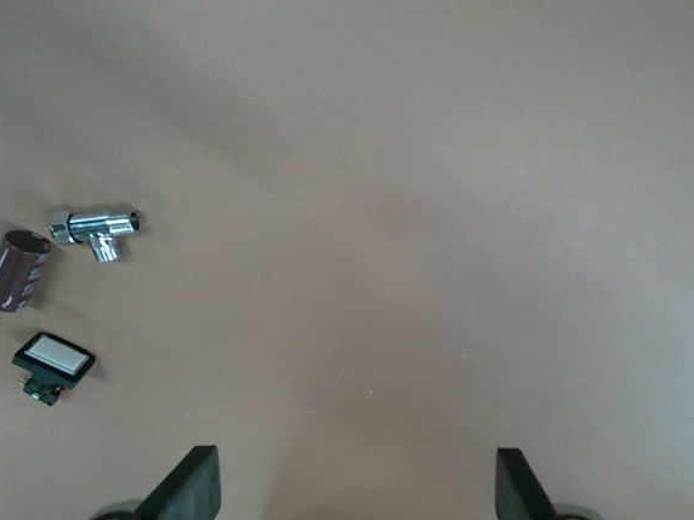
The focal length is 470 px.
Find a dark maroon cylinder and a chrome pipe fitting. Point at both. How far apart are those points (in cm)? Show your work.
Dark maroon cylinder: pixel (20, 268), depth ~ 35.5 cm
Chrome pipe fitting: pixel (98, 230), depth ~ 35.3 cm
Difference in the image plane ~ 6.8 cm
Depth difference = 35.5 - 35.3 = 0.2 cm
Straight-line distance = sqrt(difference in the image plane**2 + depth difference**2) = sqrt(6.8**2 + 0.2**2) = 6.8 cm
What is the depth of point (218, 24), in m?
0.317
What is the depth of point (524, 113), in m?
0.354
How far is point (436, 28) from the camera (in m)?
0.327
